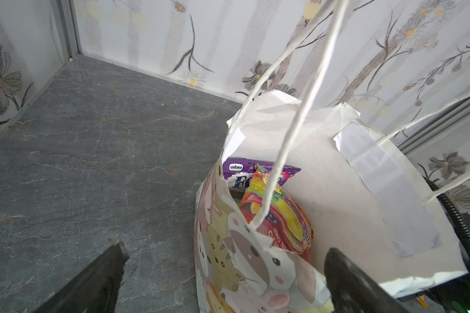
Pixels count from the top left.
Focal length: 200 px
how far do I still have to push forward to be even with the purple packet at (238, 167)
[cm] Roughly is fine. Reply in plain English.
That'd be 18 cm.
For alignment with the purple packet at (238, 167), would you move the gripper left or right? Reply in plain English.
My answer: right.
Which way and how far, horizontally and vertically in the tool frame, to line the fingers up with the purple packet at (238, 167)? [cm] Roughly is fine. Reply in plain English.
Go 2 cm right and 7 cm down.
